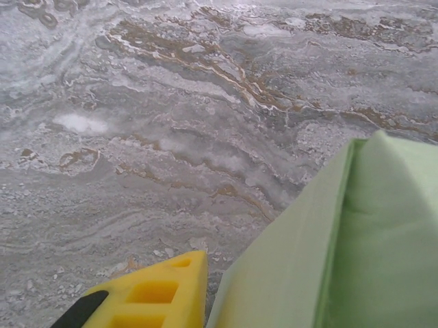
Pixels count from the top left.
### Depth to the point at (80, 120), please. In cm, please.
16.6

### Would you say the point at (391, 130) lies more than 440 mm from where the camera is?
No

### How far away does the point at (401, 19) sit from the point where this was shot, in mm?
243

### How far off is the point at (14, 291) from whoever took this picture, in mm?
123

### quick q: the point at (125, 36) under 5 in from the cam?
No

